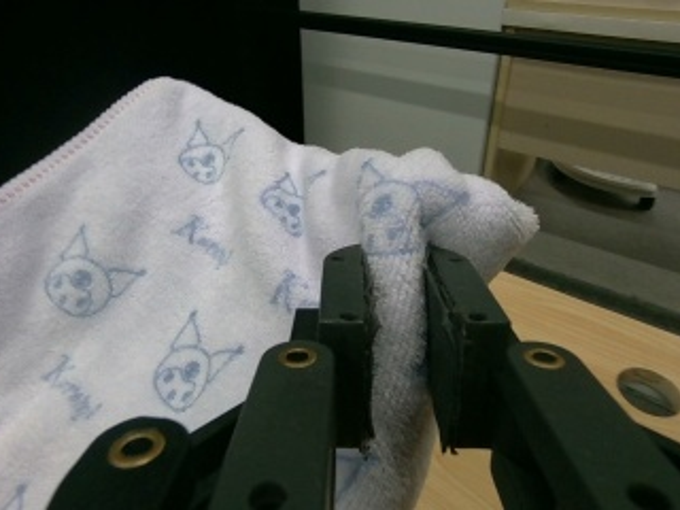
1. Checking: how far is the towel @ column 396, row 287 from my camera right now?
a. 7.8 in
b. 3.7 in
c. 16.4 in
b
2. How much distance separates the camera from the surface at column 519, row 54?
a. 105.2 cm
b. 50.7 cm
a
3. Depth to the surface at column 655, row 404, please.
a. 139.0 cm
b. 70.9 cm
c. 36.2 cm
c
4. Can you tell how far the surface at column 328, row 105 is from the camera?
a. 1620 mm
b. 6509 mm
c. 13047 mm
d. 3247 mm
a
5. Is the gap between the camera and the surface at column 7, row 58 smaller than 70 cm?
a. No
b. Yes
a
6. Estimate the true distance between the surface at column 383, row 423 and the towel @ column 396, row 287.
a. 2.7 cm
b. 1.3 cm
a
